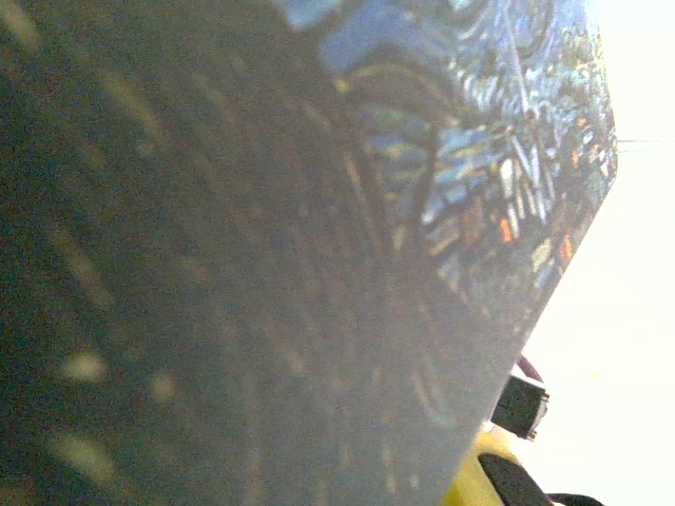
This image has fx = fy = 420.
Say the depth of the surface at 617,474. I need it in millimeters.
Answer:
It's about 623 mm away.
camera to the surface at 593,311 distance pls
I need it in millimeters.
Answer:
It's 691 mm away.
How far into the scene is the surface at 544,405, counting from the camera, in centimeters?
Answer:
18.1 cm or so.
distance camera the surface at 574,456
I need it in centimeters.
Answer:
Approximately 64.3 cm.
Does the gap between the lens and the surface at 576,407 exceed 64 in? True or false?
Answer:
false
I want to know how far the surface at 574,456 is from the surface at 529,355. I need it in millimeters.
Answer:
Somewhere around 162 mm.
